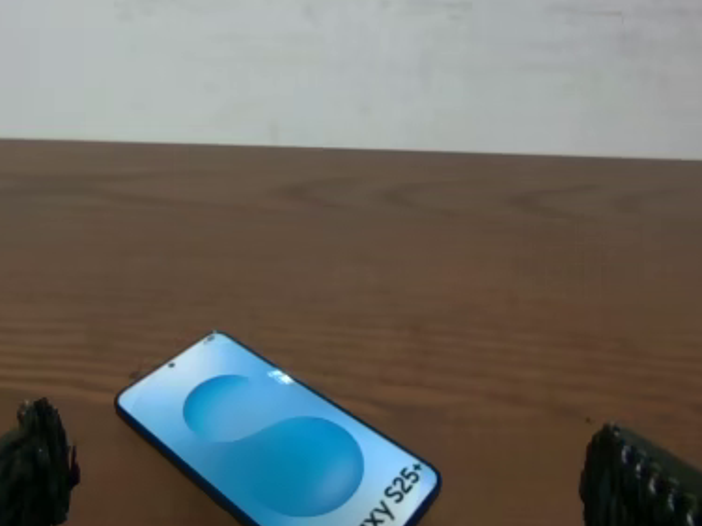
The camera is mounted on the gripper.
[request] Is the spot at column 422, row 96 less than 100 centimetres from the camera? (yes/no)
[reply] yes
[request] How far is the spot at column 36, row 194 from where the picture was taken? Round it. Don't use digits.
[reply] fifty-one centimetres
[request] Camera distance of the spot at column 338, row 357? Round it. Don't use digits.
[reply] thirty-six centimetres
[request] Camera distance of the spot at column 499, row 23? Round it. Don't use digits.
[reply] fifty-five centimetres
